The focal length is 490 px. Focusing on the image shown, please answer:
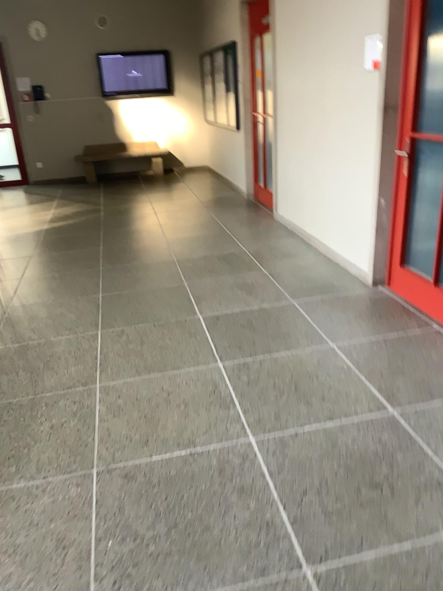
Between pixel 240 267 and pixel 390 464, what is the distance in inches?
99.5

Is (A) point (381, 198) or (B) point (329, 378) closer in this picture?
(B) point (329, 378)

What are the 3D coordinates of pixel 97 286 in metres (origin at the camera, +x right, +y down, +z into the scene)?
(-1.05, -0.06, 4.12)

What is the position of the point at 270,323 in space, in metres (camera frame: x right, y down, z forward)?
(0.32, 0.20, 3.30)

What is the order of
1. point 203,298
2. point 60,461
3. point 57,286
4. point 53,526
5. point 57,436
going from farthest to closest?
point 57,286
point 203,298
point 57,436
point 60,461
point 53,526

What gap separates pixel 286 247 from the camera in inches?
189

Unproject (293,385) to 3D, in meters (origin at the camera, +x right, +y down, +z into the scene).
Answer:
(0.37, 0.49, 2.61)

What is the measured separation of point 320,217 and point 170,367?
238cm

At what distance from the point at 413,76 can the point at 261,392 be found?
2263mm

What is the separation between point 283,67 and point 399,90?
2125 millimetres

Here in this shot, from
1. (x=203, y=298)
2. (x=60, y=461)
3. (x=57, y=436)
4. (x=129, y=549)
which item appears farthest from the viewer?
(x=203, y=298)

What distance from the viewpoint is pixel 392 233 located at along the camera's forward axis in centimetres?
352

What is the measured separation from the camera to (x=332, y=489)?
6.31 feet

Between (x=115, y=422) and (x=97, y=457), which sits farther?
(x=115, y=422)

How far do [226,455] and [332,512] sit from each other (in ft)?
1.70

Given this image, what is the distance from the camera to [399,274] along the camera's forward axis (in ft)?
11.3

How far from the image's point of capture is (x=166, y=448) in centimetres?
221

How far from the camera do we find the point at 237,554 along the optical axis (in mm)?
1684

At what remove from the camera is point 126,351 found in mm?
3055

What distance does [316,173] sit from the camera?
4.53 metres

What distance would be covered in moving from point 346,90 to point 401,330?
6.20 feet

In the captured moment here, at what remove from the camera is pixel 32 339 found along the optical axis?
3289 mm

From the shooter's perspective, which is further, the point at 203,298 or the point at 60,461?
the point at 203,298
